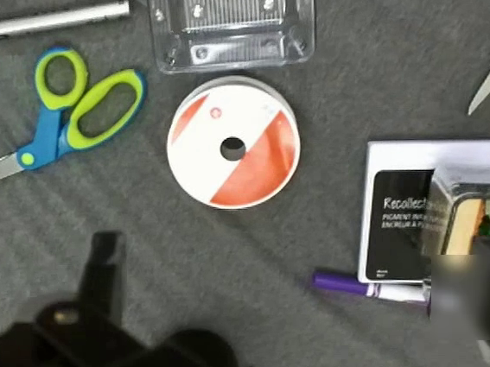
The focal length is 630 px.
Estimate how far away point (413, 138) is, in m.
0.49
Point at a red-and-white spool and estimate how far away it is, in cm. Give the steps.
Location: (204, 155)
Edge pixels: (167, 143), (300, 143)
Size in pixels = 300 - 167 = 133 px
Real size ≈ 10.0 cm
Distance from the camera = focal length × real size / size in pixels = 630 × 10.0 / 133 = 47.4 cm
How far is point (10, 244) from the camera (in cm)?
56.0
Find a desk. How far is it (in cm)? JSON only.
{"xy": [2, 247], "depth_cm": 56.2}
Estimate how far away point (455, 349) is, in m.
0.56
